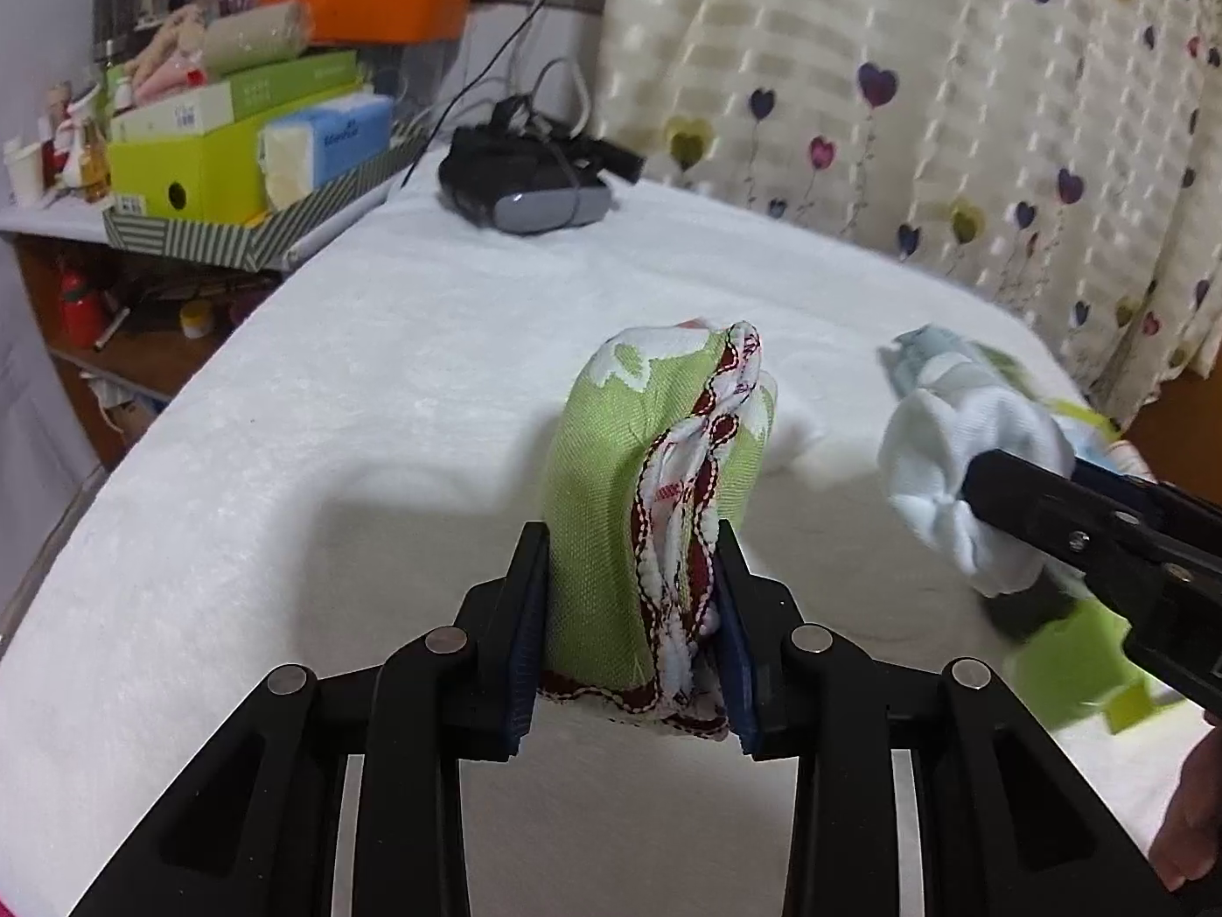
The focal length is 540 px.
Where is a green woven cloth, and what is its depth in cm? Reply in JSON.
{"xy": [669, 412], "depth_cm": 12.8}
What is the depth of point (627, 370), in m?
0.143
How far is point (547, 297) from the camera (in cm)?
34.8
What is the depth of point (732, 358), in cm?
14.2
